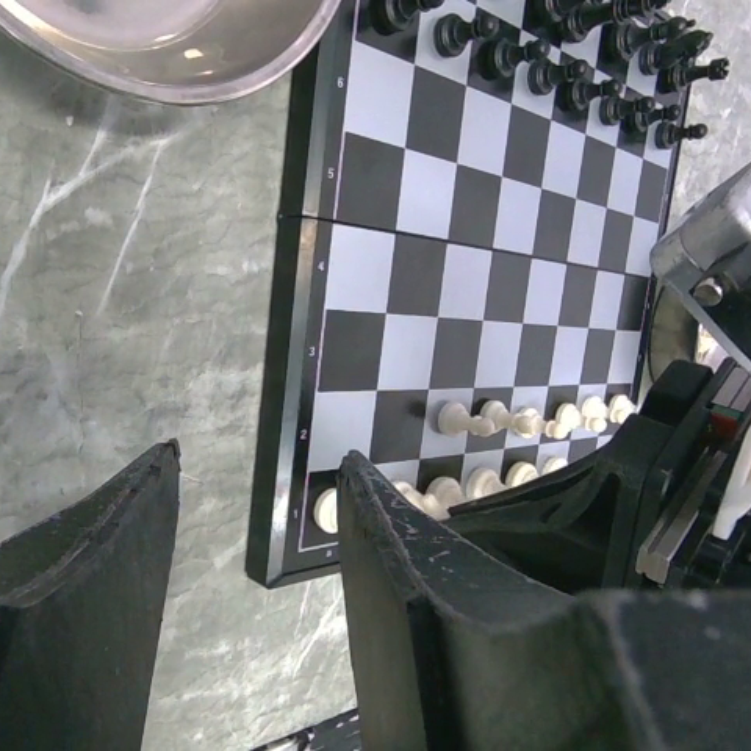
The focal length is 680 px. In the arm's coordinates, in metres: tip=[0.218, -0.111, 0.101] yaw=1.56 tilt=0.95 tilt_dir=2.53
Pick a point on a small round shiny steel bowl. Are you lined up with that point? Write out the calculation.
Small round shiny steel bowl: pixel (163, 50)
Spot straight below the gripper: (91, 396)
Error right in the image ≈ 0.019 m
Error up in the image ≈ 0.107 m
Image right, in the arm's axes = (cos(yaw), sin(yaw)) = (cos(1.56), sin(1.56)) = (0.011, 1.000)
Image up, in the arm's axes = (-sin(yaw), cos(yaw)) = (-1.000, 0.011)
Move = error right × image right + error up × image up = 0.019 × (0.011, 1.000) + 0.107 × (-1.000, 0.011) = (-0.107, 0.020) m
New position = tip + move = (0.218, -0.111) + (-0.107, 0.020) = (0.111, -0.091) m
Distance to move = √((-0.107)² + 0.020²) = 0.109 m
Lined up (within 0.02 m)? 0.109 ≥ 0.02, so no
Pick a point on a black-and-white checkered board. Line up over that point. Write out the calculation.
Black-and-white checkered board: pixel (477, 202)
Spot straight below the gripper: (91, 396)
Error right in the image ≈ 0.168 m
Error up in the image ≈ 0.073 m
Image right, in the arm's axes = (cos(yaw), sin(yaw)) = (cos(1.56), sin(1.56)) = (0.011, 1.000)
Image up, in the arm's axes = (-sin(yaw), cos(yaw)) = (-1.000, 0.011)
Move = error right × image right + error up × image up = 0.168 × (0.011, 1.000) + 0.073 × (-1.000, 0.011) = (-0.071, 0.169) m
New position = tip + move = (0.218, -0.111) + (-0.071, 0.169) = (0.147, 0.058) m
Distance to move = √((-0.071)² + 0.169²) = 0.183 m
Lined up before moving (within 0.02 m)? 0.183 ≥ 0.02, so no
